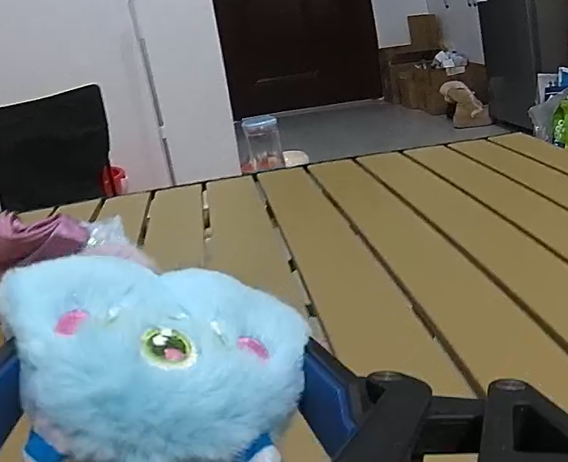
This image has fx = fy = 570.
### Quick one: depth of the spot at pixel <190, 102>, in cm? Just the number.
175.3

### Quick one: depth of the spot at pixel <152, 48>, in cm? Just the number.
168.1

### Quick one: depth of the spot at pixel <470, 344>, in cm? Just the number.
27.9

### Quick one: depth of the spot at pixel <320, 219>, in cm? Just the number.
48.2

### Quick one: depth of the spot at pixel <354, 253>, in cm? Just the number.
40.9

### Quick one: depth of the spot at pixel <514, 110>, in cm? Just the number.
267.5

